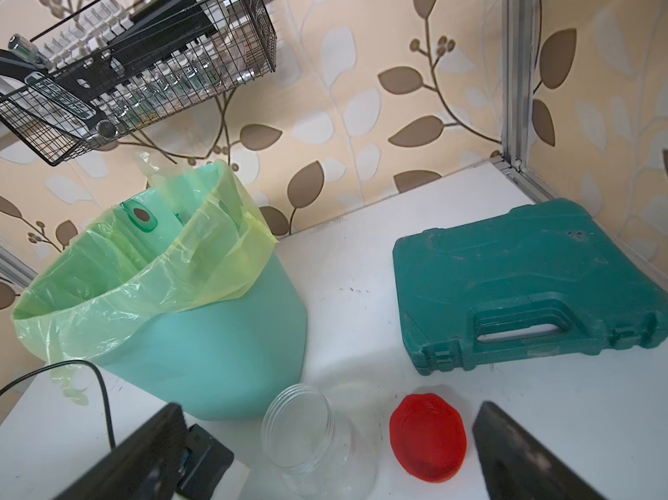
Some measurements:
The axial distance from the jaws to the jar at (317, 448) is 8 cm.
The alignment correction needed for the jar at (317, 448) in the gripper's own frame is 1 cm left and 15 cm down.
